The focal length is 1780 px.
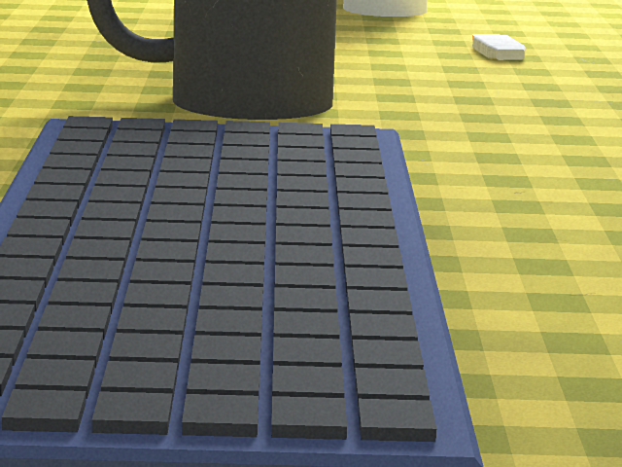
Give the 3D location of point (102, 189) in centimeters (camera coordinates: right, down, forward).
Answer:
(-6.5, -1.4, 55.2)

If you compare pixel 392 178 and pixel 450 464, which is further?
pixel 392 178

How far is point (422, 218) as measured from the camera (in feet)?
1.951

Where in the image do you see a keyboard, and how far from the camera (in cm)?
(222, 302), 45.3 cm

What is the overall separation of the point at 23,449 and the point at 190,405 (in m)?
0.038

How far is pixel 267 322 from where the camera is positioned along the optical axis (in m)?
0.448

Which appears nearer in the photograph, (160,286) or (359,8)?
(160,286)

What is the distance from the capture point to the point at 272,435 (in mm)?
378

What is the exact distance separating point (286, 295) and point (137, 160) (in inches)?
5.66

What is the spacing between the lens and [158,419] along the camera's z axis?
1.240ft

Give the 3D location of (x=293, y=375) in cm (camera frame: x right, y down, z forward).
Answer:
(-0.4, 3.2, 40.6)

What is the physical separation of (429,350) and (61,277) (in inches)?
4.00

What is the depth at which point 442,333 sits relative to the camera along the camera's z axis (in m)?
0.445

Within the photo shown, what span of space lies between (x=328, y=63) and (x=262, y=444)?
0.383m

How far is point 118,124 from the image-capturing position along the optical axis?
0.649m

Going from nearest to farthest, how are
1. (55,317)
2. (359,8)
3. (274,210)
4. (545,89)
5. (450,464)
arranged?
(450,464)
(55,317)
(274,210)
(545,89)
(359,8)

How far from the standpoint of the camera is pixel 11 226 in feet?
1.675

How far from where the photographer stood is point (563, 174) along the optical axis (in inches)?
25.87
